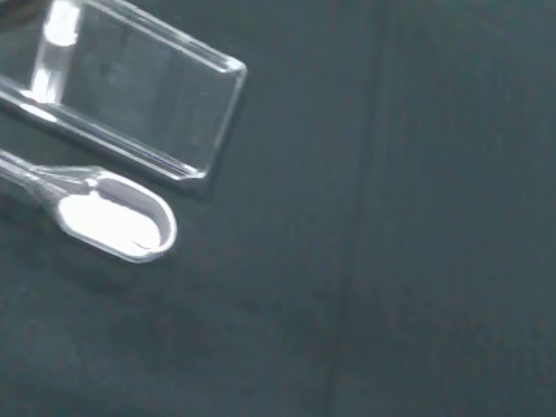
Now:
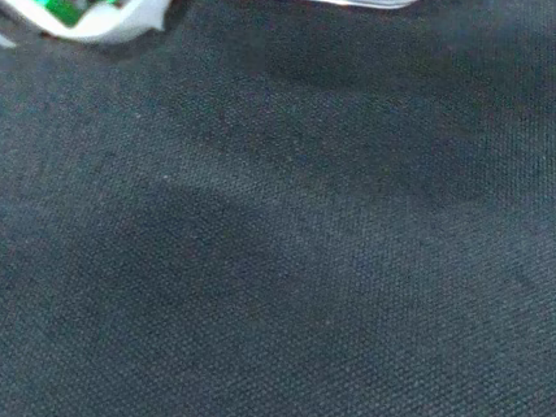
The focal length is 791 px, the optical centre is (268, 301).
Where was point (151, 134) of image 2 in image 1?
[24, 296]
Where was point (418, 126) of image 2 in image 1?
[127, 314]
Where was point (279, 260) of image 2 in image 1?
[65, 360]
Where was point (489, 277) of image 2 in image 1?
[135, 379]
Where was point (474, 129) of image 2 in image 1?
[147, 319]
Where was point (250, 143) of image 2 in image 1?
[62, 308]
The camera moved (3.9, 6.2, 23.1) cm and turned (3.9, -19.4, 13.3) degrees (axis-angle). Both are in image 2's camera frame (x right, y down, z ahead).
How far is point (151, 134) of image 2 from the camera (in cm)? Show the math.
In image 1: (24, 296)
Lens distortion: small
Corrected for the turn = (24, 296) rotated by (-3.9, 19.4, -13.3) degrees = (308, 373)
Shift in y = 373 - 134 = 239 px
Pixels from centre = 373 - 301 = 72 px
Depth = (focal length * move down - pixels from centre * move ahead) / shift = (791 * 6.2 - 72 * 23.1) / 239 = (4904.2 - 1663.2) / 239 = 3241 / 239 = 13.6 cm
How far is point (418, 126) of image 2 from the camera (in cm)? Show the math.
In image 1: (127, 314)
Lens distortion: small
Corrected for the turn = (127, 314) rotated by (-3.9, 19.4, -13.3) degrees = (408, 369)
Shift in y = 369 - 126 = 243 px
Pixels from centre = 369 - 301 = 68 px
Depth = (focal length * move down - pixels from centre * move ahead) / shift = (791 * 6.2 - 68 * 23.1) / 243 = (4904.2 - 1570.8) / 243 = 3333.4 / 243 = 13.7 cm
